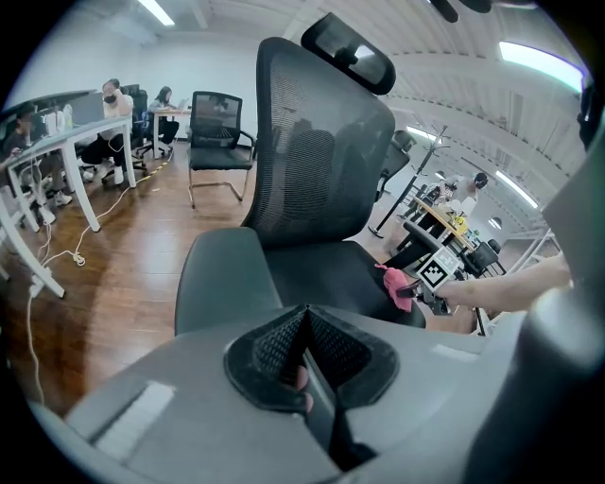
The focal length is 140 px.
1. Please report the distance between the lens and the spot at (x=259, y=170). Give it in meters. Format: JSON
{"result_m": 0.280}
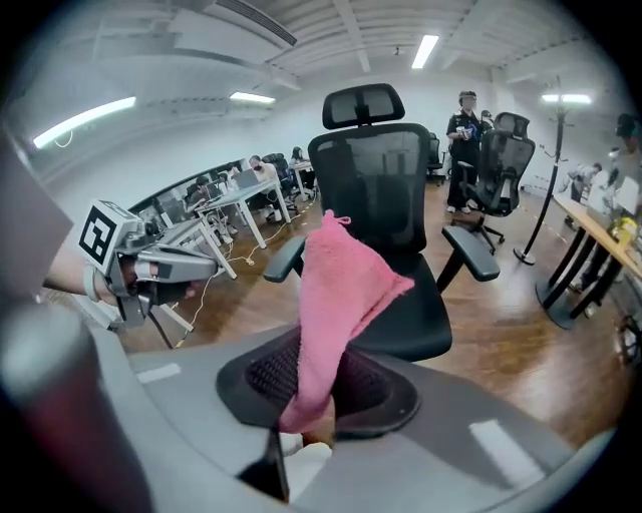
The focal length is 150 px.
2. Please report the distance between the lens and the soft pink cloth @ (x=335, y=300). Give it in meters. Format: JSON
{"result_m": 0.081}
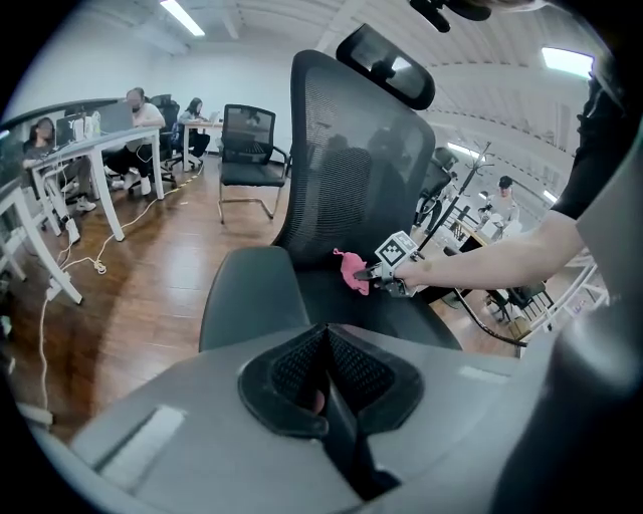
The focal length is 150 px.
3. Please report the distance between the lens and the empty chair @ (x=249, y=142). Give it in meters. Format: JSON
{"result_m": 1.057}
